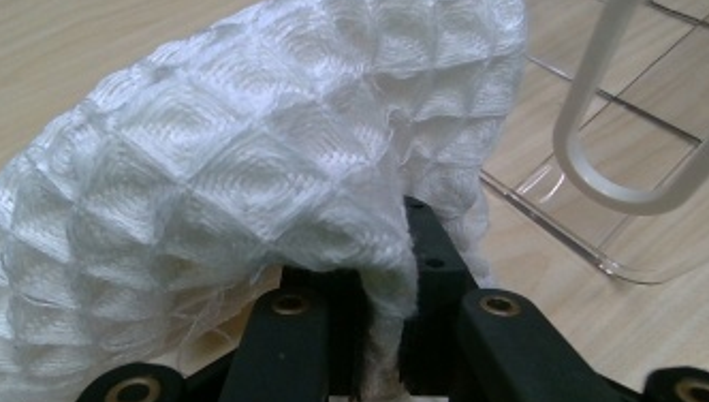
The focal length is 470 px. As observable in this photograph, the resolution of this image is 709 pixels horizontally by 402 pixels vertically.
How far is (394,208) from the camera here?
0.261 ft

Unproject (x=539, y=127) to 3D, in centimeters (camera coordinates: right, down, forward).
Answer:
(8.6, -3.4, 22.1)

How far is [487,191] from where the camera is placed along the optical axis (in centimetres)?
20.3

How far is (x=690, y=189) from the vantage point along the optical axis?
199mm

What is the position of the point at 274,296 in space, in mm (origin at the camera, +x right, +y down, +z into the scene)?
(-13, 16, 76)

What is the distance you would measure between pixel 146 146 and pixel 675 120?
0.23 m

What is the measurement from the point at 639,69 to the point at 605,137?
5.2 centimetres

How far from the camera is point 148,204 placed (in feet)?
0.24

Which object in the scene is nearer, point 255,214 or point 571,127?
point 255,214

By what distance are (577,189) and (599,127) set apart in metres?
0.04

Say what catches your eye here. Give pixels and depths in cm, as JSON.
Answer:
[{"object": "cloth", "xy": [240, 178], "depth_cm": 7.1}, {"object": "rounded handle cutout", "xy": [660, 86], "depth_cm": 23.1}]

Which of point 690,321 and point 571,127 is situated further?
point 571,127

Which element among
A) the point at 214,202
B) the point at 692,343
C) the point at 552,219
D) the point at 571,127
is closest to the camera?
the point at 214,202

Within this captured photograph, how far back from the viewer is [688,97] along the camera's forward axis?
0.743 ft

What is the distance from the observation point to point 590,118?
0.730ft

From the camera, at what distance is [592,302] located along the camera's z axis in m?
0.17

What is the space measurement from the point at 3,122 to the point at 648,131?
32.7 cm

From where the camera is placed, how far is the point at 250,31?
7.9cm
